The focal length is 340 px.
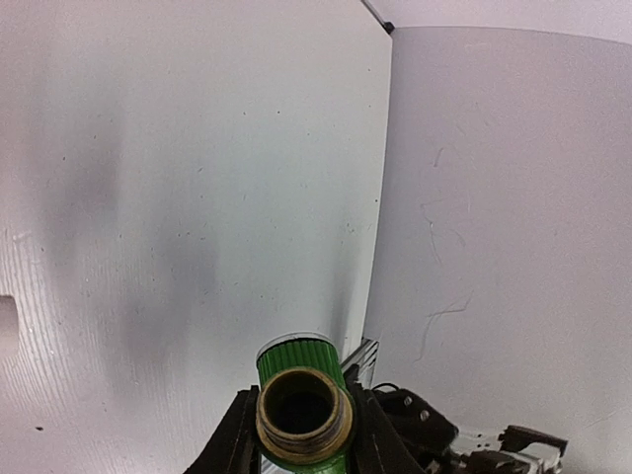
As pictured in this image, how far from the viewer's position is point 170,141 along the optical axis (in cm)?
25.1

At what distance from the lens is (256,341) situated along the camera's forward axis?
396 mm

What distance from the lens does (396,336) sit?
741mm

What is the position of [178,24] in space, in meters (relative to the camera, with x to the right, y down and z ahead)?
(-0.107, -0.171, 0.228)

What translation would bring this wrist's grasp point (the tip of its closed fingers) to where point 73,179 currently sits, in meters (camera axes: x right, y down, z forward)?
(-0.157, -0.086, 0.092)

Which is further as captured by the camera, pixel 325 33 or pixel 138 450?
pixel 325 33

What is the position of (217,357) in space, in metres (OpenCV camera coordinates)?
(-0.098, 0.138, 0.339)

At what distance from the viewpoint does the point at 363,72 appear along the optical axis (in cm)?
54.0

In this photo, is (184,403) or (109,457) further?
(184,403)

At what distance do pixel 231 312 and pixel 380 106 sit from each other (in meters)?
0.495

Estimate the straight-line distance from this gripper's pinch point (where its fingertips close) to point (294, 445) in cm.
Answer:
2.9

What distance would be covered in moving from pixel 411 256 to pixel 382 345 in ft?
0.747

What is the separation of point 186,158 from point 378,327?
24.90 inches

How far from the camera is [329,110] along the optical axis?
45.9 cm

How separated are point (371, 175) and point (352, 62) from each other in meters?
0.221

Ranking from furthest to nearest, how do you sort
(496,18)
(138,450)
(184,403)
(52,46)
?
(496,18) > (184,403) > (138,450) > (52,46)

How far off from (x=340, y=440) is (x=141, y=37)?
10.75 inches

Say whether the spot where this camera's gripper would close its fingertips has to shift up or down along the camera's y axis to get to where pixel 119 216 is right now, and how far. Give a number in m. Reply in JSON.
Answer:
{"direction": "up", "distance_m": 0.062}

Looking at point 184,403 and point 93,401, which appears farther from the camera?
point 184,403

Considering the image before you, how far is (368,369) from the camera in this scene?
0.759 metres

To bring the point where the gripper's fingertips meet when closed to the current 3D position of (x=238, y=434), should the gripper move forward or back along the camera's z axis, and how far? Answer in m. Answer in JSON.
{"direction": "back", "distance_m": 0.033}

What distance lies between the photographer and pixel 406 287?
72.1cm

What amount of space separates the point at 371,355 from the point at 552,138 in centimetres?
62.9

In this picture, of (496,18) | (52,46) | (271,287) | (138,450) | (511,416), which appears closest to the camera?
(52,46)

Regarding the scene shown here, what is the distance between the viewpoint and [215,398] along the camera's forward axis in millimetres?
342

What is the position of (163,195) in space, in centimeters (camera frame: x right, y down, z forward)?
(-11.7, -2.9, 25.5)

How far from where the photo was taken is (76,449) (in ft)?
0.629
